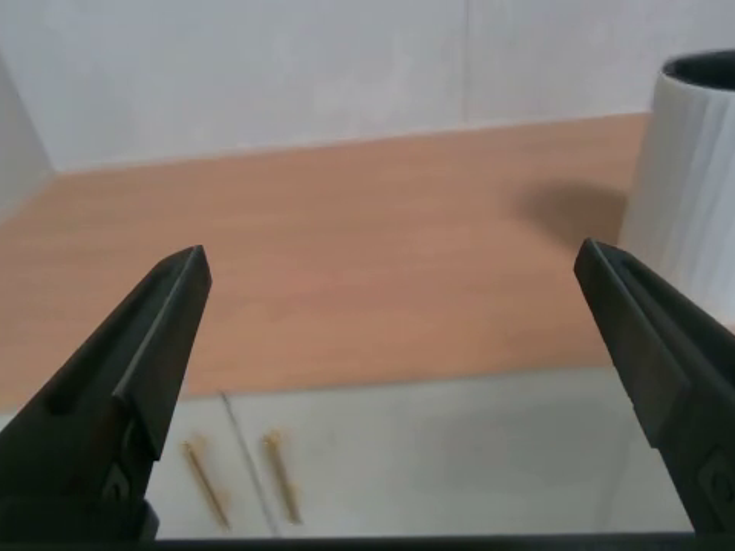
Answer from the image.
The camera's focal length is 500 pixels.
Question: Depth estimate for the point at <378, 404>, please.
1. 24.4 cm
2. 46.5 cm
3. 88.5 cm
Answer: 2

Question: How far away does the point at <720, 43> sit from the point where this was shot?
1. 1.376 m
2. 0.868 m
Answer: 2

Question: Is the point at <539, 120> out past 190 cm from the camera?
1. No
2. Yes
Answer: 1

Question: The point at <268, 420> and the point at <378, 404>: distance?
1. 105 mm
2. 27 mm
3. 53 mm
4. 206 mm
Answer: 1

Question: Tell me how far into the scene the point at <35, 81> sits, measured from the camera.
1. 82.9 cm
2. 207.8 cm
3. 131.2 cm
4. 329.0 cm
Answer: 1

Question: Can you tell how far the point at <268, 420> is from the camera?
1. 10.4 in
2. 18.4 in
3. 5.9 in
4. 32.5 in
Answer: 2

